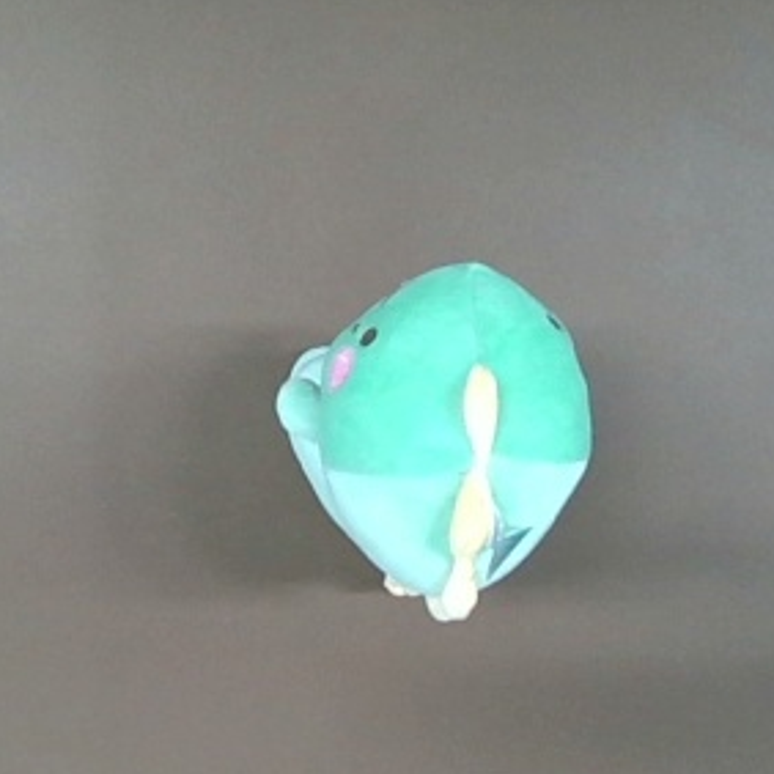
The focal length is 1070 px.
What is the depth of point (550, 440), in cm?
37.6
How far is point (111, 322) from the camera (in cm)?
54.3
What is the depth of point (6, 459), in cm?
55.4
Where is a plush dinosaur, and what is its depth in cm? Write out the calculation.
Pixel: (440, 426)
Opposite edges: (336, 523), (570, 340)
Size in pixels = √((570 − 336)² + (523 − 340)²) = 297 px
Physical size ≈ 11.1 cm
Distance from the camera = focal length × physical size / size in pixels = 1070 × 11.1 / 297 = 40.0 cm
